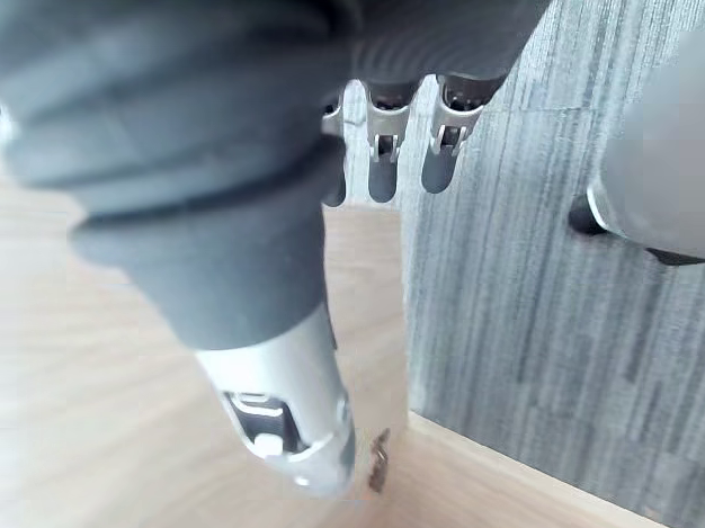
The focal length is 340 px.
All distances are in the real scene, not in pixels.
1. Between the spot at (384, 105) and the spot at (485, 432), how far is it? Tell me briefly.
Straight line: 67.2 centimeters.
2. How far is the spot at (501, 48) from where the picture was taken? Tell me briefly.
It's 7.2 centimeters away.
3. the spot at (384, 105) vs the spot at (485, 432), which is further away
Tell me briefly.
The spot at (485, 432) is further.
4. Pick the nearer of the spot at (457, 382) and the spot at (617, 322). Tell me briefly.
Should be the spot at (617, 322).
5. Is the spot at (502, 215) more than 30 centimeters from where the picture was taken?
Yep
